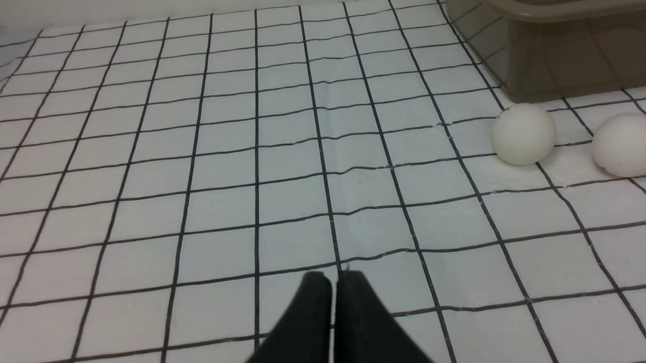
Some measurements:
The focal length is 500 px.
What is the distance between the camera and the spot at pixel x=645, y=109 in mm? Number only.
370
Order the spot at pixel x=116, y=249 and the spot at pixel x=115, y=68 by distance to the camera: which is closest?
spot at pixel x=116, y=249
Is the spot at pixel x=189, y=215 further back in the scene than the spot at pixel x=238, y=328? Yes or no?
yes
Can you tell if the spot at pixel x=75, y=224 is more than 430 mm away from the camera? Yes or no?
no
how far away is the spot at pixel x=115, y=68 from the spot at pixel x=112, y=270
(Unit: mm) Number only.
248
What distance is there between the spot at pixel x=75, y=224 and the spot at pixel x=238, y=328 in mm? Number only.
142
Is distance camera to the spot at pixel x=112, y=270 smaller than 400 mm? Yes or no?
yes
